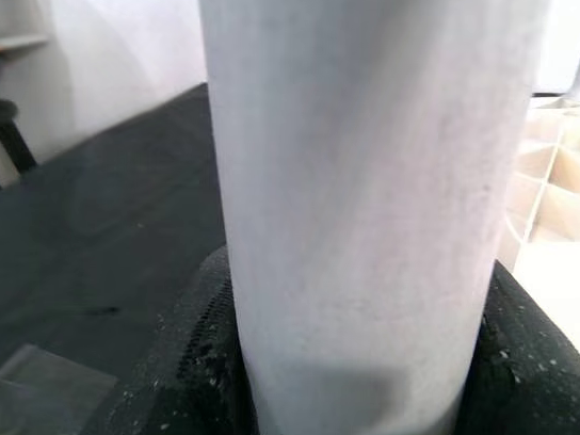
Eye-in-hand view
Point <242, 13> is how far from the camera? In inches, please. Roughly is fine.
Somewhere near 2 in.

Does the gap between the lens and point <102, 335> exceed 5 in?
Yes.

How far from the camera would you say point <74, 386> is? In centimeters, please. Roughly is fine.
23 cm or so.

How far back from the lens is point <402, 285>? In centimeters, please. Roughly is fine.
Close to 5 cm.

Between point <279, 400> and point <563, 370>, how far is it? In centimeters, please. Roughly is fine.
About 4 cm apart.

